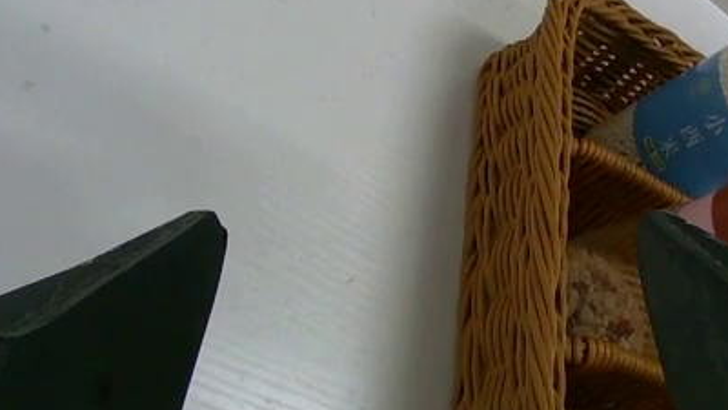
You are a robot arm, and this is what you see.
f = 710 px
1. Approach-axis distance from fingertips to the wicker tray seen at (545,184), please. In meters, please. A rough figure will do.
0.08 meters
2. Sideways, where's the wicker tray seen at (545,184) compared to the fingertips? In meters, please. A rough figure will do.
Right 0.04 meters
